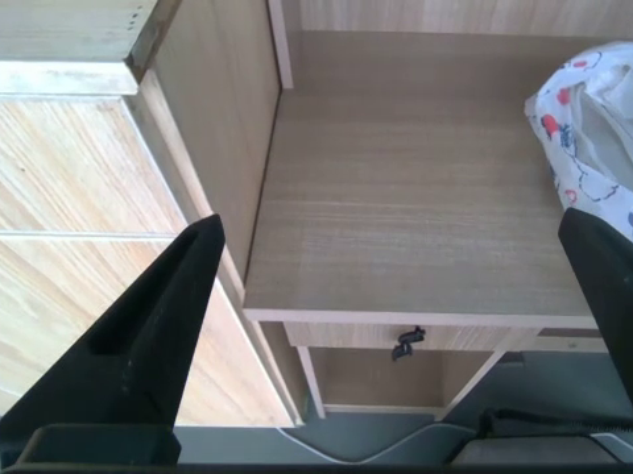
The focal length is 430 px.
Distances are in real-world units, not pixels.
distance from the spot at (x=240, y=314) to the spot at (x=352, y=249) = 13 centimeters.
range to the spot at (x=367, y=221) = 46 centimeters.
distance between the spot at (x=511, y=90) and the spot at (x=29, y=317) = 64 centimeters.
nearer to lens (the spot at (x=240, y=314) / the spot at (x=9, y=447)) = The spot at (x=9, y=447).
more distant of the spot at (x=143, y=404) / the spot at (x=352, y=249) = The spot at (x=352, y=249).
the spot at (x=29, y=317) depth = 46 centimeters.
